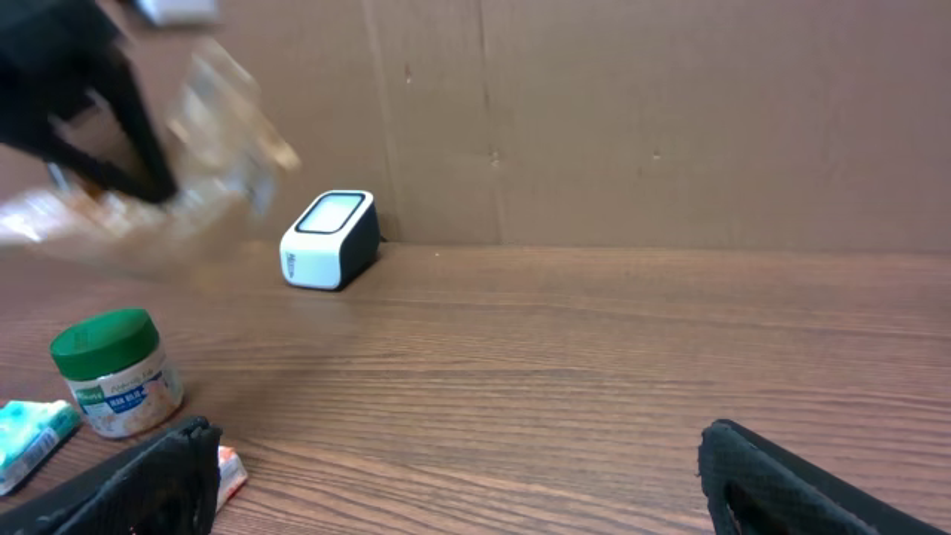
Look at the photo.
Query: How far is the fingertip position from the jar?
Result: Approximately 37.2 cm
